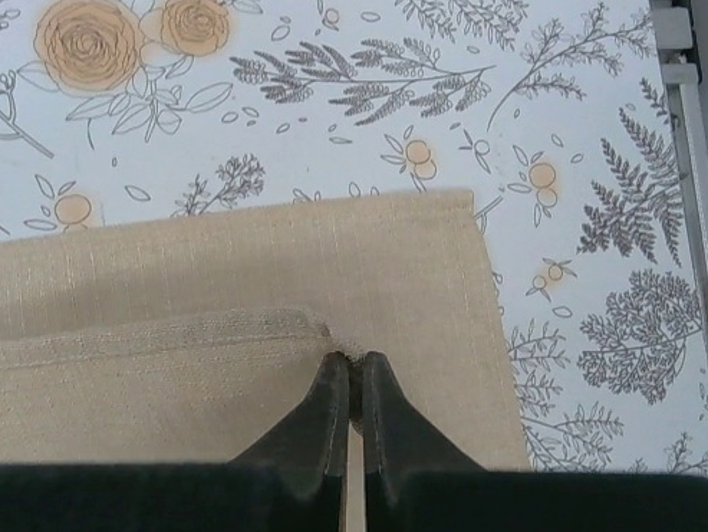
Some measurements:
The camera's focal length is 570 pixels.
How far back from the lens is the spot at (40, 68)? Looks like 21.9 centimeters.
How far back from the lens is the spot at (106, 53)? Looks like 22.4 centimeters.
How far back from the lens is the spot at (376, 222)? Looks like 23.4 centimeters.
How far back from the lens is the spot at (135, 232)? Looks like 21.7 centimeters.
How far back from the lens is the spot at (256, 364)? Looks like 18.9 centimeters.
